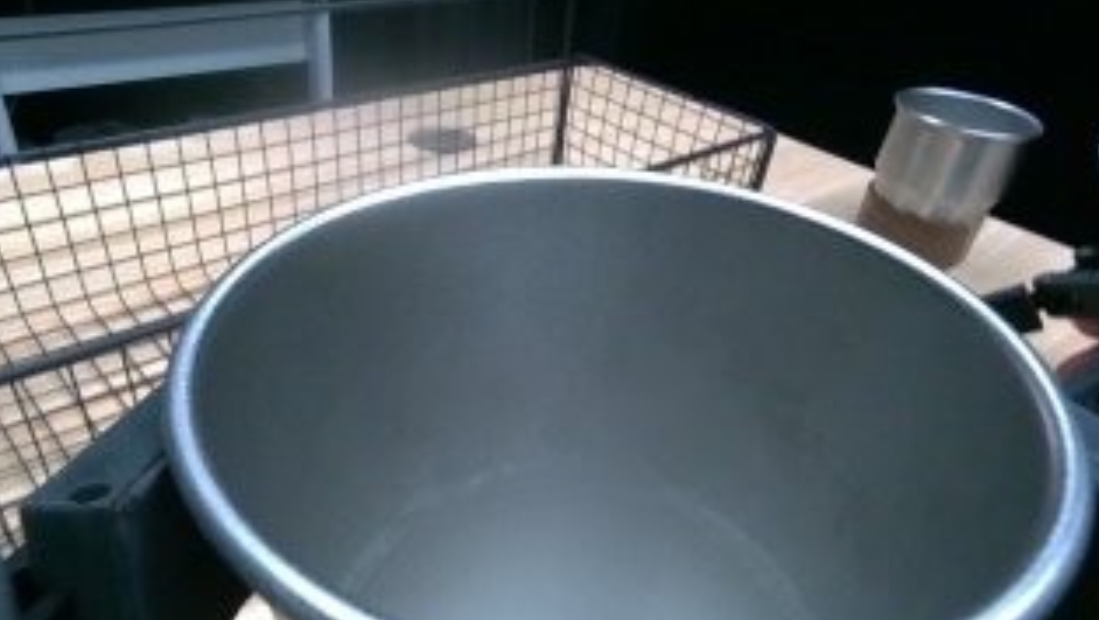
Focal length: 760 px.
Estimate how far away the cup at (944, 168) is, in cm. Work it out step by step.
Physical size ~ 6.9 cm
Endpoints: (885, 137), (1000, 198)
Size in the image = sqrt((1000 - 885)**2 + (198 - 137)**2) = 130 px
Depth = focal length * physical size / size in the image = 760 * 6.9 / 130 = 40.3 cm
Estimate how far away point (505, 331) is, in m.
0.114
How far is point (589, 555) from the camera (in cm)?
12.6
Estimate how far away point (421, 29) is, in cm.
239.9
